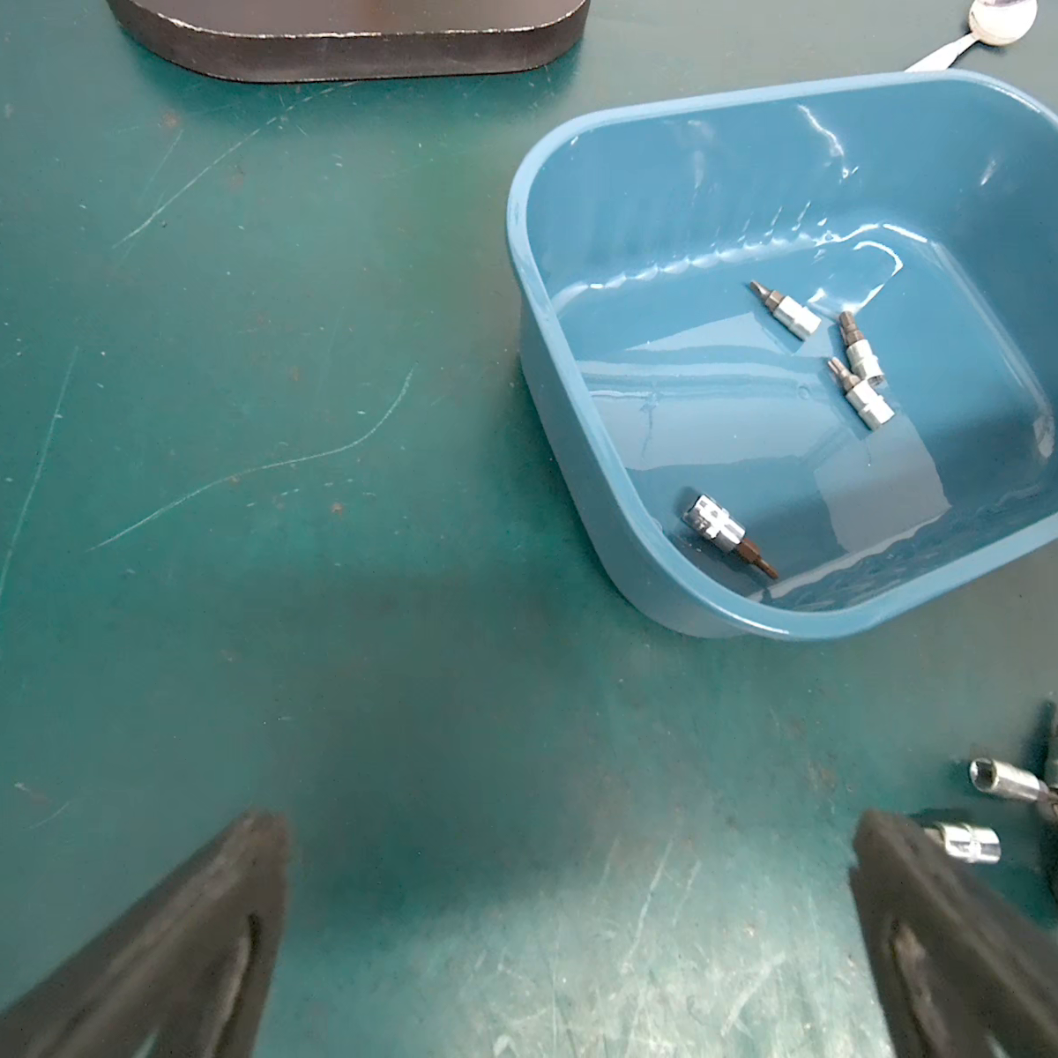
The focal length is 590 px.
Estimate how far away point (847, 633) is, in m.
0.138
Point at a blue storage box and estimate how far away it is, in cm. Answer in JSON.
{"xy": [902, 196], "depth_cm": 26.8}
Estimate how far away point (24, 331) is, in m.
0.192
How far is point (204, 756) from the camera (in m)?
0.161
